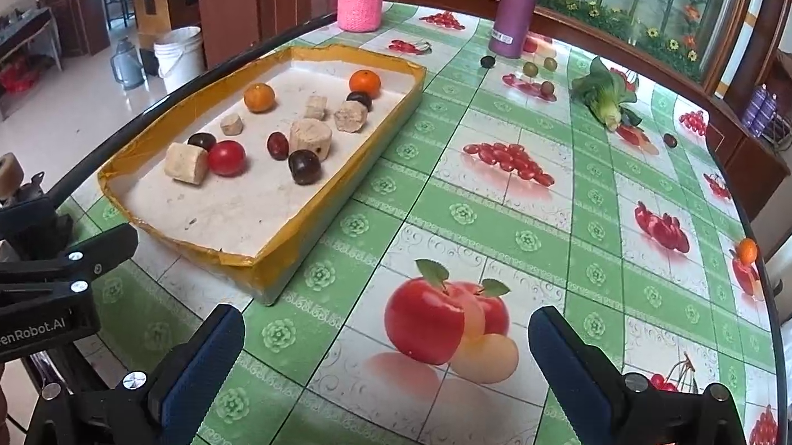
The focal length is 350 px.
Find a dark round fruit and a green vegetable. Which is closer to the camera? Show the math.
Dark round fruit: at (306, 169), depth ≈ 26.2 cm
Green vegetable: at (603, 90), depth ≈ 41.1 cm
Comparison: 26.2 < 41.1
Answer: dark round fruit
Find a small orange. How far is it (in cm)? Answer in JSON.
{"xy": [365, 82], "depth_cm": 35.6}
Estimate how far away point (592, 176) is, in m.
0.328
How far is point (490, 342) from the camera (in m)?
0.197
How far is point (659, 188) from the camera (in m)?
0.336
